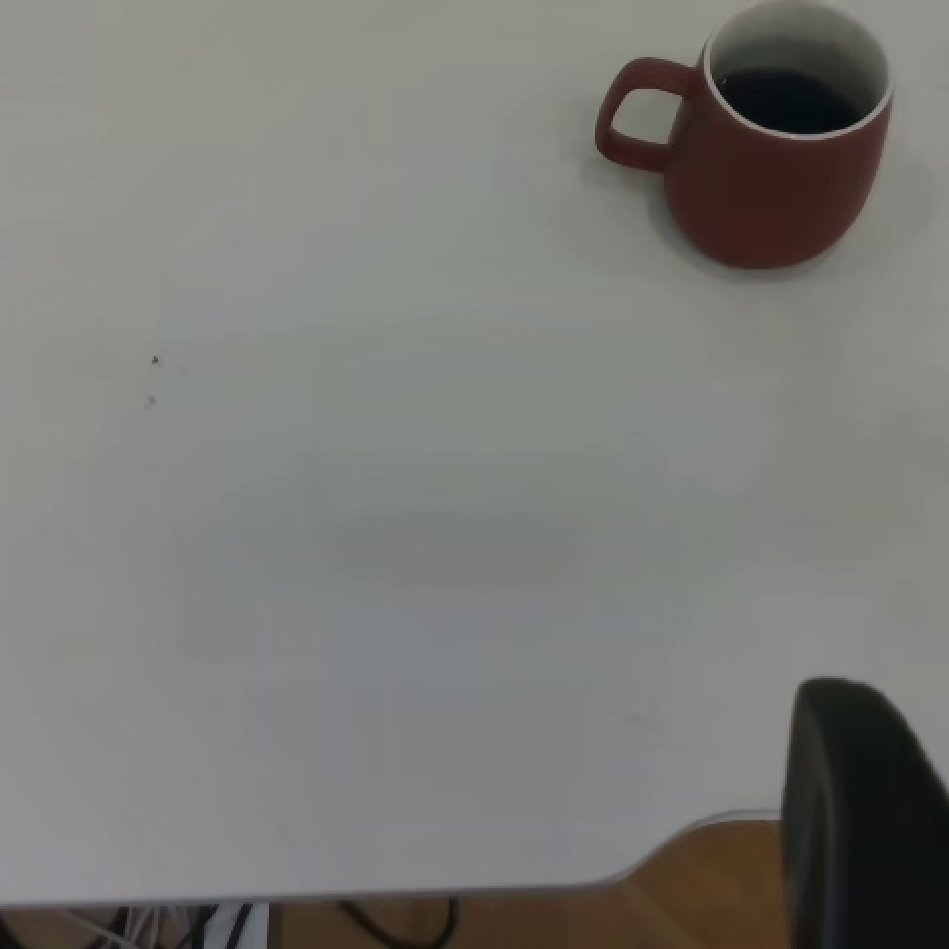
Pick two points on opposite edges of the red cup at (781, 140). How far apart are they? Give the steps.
Physical size ≈ 10.1 cm
Endpoints: (698, 57), (856, 215)
Size in the image = √((856 - 698)² + (215 - 57)²) = 223 px
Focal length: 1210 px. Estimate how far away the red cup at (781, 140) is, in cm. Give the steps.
Distance = focal length × physical size / size in the image = 1210 × 10.1 / 223 = 54.8 cm
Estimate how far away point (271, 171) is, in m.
0.598
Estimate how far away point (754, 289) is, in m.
0.564
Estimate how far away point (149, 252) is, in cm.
57.7
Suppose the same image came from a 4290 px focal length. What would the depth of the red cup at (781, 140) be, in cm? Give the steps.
Distance = focal length × physical size / size in the image = 4290 × 10.1 / 223 = 194.3 cm
